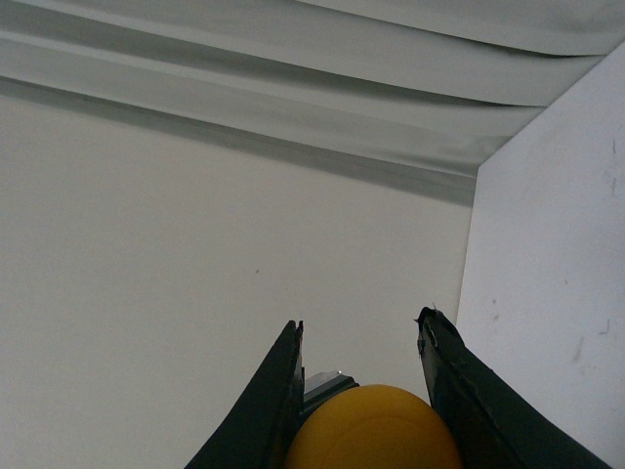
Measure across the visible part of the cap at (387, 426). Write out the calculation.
Actual span ≈ 2.8 cm
Edge pixels: (303, 426), (444, 426)
Apparent span = 444 - 303 = 141 px
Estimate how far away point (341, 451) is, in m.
0.07
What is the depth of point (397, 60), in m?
0.52
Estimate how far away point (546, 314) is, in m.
0.50
